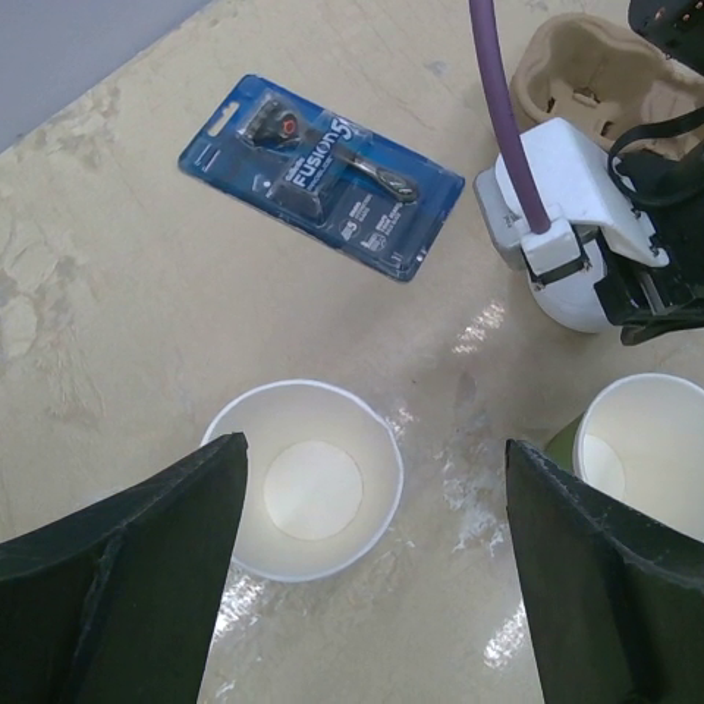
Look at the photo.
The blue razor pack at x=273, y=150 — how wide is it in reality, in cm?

I'd estimate 8.8 cm.

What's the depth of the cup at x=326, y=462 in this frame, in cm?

Its depth is about 35.3 cm.

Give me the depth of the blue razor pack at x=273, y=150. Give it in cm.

Roughly 43.1 cm.

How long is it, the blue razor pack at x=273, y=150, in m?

Probably 0.199 m.

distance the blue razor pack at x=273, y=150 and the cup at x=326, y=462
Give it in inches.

~9.5 in

